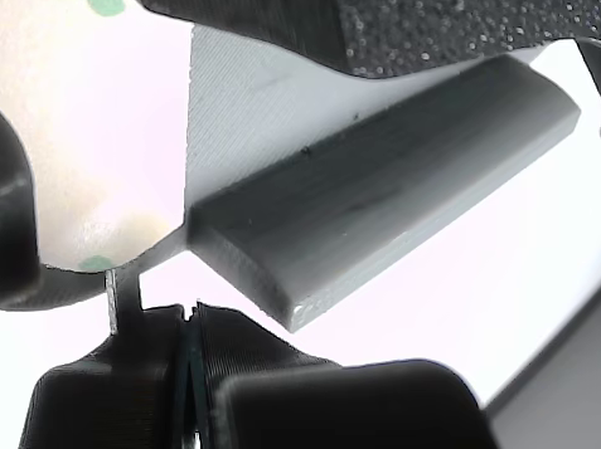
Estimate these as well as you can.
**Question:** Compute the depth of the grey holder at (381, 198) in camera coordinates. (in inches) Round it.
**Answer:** approx. 5 in

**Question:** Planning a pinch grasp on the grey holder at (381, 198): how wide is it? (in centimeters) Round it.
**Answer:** approx. 2 cm

